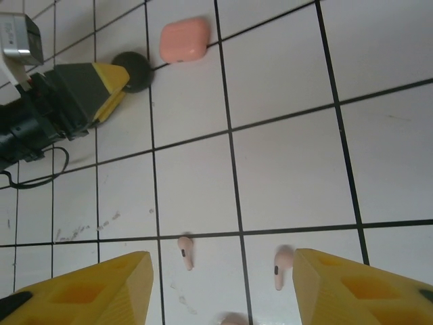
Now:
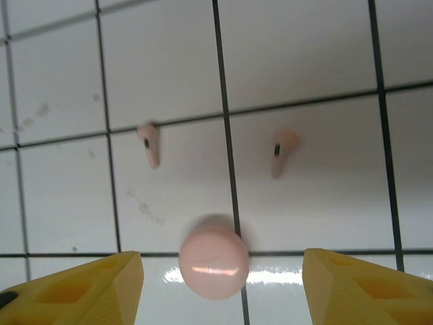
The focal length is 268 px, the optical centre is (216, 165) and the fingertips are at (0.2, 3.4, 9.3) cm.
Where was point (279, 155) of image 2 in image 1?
[278, 274]
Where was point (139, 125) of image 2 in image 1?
[179, 235]
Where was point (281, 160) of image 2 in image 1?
[280, 276]
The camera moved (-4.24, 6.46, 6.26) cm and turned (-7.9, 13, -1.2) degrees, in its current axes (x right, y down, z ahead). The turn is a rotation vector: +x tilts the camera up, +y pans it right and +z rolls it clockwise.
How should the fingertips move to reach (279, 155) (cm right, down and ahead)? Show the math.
Match in image 1: (278, 274)
Lens distortion: small
Without the rotation = (278, 274) rotated by (7.9, -13, 1.2) degrees = (213, 231)
Parallax in y = 231 - 155 = 76 px
Pixels from centre = 231 - 165 = 66 px
Depth = (focal length * move down - pixels from centre * move ahead) / parallax = (268 * 6.46 - 66 * 6.26) / 76 = (1731.28 - 413.16) / 76 = 1318.12 / 76 = 17.3 cm
Right of the camera = (x - centre x) * depth / focal length = (279 - 216) * 17.3 / 268 = 4.1 cm
Down from the camera = (y - centre y) * depth / focal length = (155 - 165) * 17.3 / 268 = -0.6 cm
Offset = (right, down, depth) - fingertips = (4.1, -0.6, 17.3) - (0.2, 3.4, 9.3) = (3.9, -4.0, 8.0) cm
Between the fingers? no
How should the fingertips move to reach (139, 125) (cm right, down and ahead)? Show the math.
Match in image 1: (179, 235)
Lens distortion: small
Without the rotation = (179, 235) rotated by (7.9, -13, 1.2) degrees = (115, 198)
Parallax in y = 198 - 125 = 73 px
Pixels from centre = 198 - 165 = 33 px
Depth = (focal length * move down - pixels from centre * move ahead) / parallax = (268 * 6.46 - 33 * 6.26) / 73 = (1731.28 - 206.58) / 73 = 1524.7 / 73 = 20.9 cm
Right of the camera = (x - centre x) * depth / focal length = (139 - 216) * 20.9 / 268 = -6.0 cm
Down from the camera = (y - centre y) * depth / focal length = (125 - 165) * 20.9 / 268 = -3.1 cm
Offset = (right, down, depth) - fingertips = (-6.0, -3.1, 20.9) - (0.2, 3.4, 9.3) = (-6.2, -6.5, 11.6) cm
Between the fingers? no
